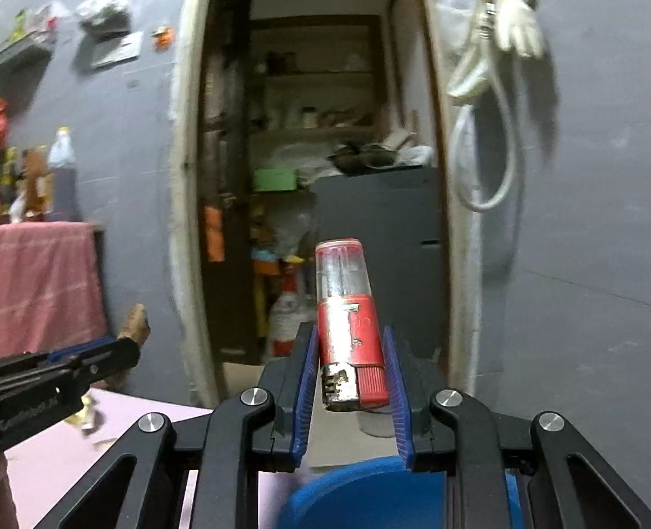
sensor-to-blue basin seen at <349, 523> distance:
344 millimeters
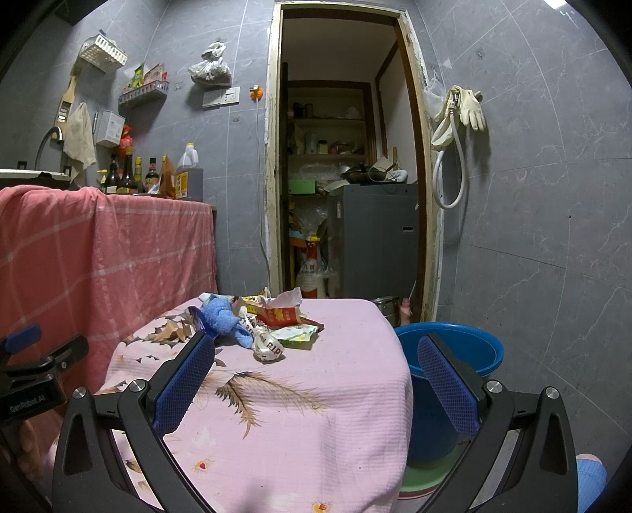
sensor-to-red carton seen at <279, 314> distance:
381 millimeters
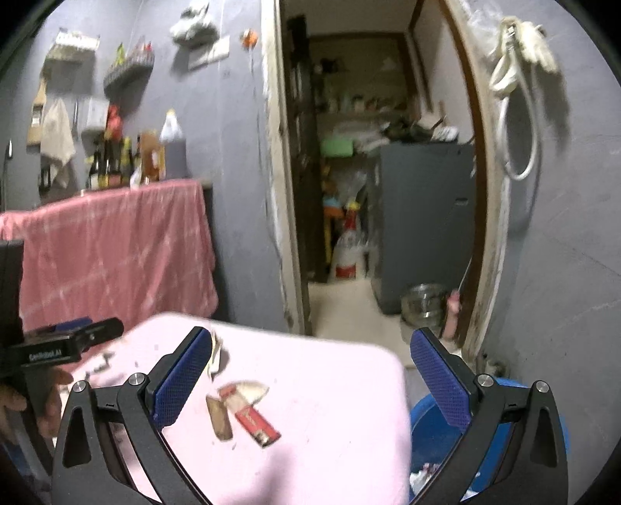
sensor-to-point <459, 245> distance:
988 millimeters
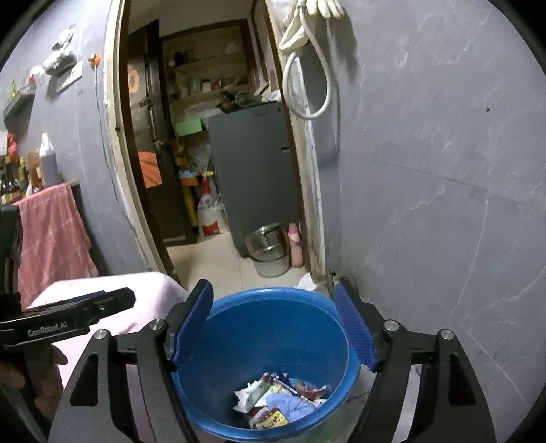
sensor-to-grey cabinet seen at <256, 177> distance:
1117 millimeters
